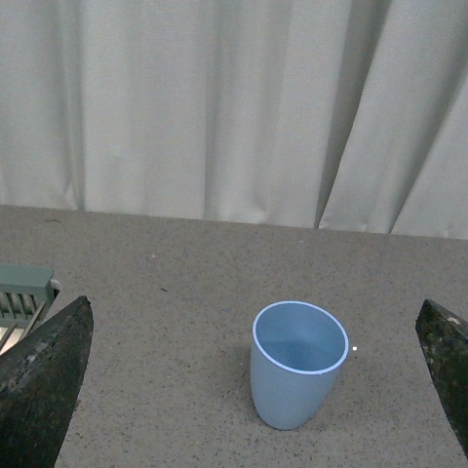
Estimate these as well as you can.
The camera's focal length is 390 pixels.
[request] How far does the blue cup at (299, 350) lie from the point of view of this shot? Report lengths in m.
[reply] Around 0.377 metres
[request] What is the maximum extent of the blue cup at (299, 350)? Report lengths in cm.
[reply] Around 11.4 centimetres
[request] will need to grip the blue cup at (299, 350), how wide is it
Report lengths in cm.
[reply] Around 7.4 centimetres
